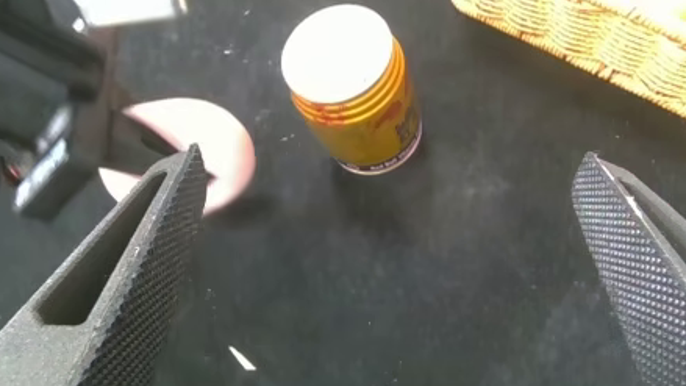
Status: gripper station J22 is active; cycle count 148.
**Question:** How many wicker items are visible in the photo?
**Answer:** One

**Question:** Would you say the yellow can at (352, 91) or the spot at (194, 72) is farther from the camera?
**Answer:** the spot at (194, 72)

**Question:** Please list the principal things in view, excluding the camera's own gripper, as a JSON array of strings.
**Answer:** ["yellow container with a white top", "woven basket", "pale pink rounded object", "black mechanical device", "small white scrap", "dark tabletop"]

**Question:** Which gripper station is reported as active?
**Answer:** The active gripper station is J22.

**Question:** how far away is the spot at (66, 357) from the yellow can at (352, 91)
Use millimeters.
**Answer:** 197 mm

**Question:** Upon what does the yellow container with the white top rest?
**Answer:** The dark surface

